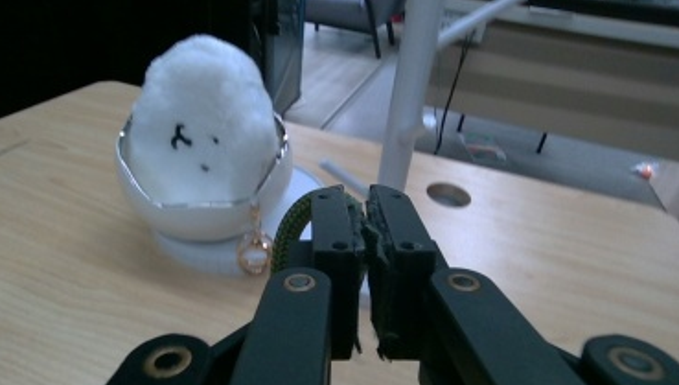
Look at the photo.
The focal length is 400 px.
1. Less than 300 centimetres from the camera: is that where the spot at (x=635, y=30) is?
Yes
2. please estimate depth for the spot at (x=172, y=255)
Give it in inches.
12.8 inches
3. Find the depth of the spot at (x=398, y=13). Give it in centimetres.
348.2 centimetres
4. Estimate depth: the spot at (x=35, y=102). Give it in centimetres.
120.2 centimetres
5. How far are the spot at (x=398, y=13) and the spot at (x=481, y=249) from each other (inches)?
138.0 inches
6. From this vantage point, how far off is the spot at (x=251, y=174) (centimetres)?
27.5 centimetres
